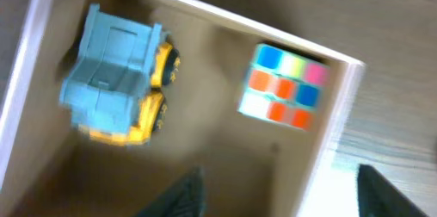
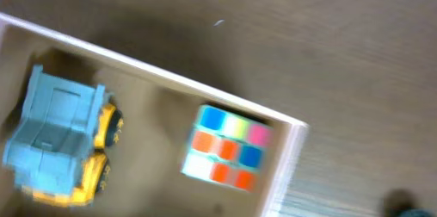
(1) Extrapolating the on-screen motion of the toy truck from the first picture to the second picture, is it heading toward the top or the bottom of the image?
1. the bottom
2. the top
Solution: 1. the bottom
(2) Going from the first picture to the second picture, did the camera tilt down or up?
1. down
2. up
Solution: 2. up
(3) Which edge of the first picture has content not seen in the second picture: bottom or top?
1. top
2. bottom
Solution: 2. bottom
